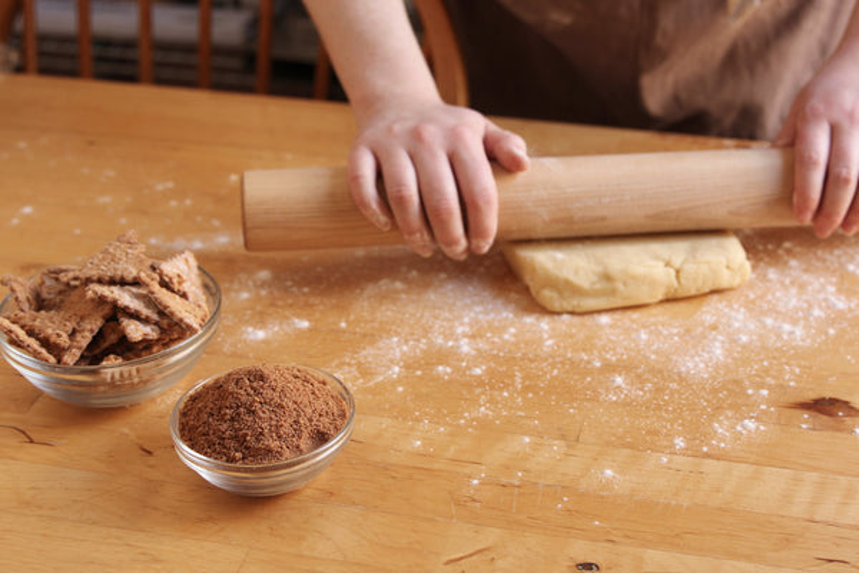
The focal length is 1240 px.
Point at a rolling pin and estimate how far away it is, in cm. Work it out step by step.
Location: (547, 199)
Opposite edges: (242, 212), (792, 186)
Size in pixels = √((792 - 242)² + (212 - 186)²) = 551 px
True size ≈ 37.7 cm
Distance from the camera = focal length × true size / size in pixels = 1240 × 37.7 / 551 = 84.8 cm
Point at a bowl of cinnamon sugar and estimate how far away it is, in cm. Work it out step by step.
Location: (262, 427)
Opposite edges: (173, 440), (354, 414)
Size in pixels = √((354 - 173)² + (440 - 414)²) = 183 px
True size ≈ 9.6 cm
Distance from the camera = focal length × true size / size in pixels = 1240 × 9.6 / 183 = 65.0 cm
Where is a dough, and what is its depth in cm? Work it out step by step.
Location: (627, 270)
Opposite edges: (518, 275), (748, 261)
Size in pixels = √((748 - 518)² + (275 - 261)²) = 230 px
True size ≈ 15.5 cm
Distance from the camera = focal length × true size / size in pixels = 1240 × 15.5 / 230 = 83.6 cm
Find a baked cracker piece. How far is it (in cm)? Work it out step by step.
Location: (112, 264)
Opposite edges: (60, 280), (145, 249)
Size in pixels = √((145 - 60)² + (280 - 249)²) = 90 px
True size ≈ 5.3 cm
Distance from the camera = focal length × true size / size in pixels = 1240 × 5.3 / 90 = 73.0 cm
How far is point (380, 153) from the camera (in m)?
0.824
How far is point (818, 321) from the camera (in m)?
0.816
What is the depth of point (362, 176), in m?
0.816
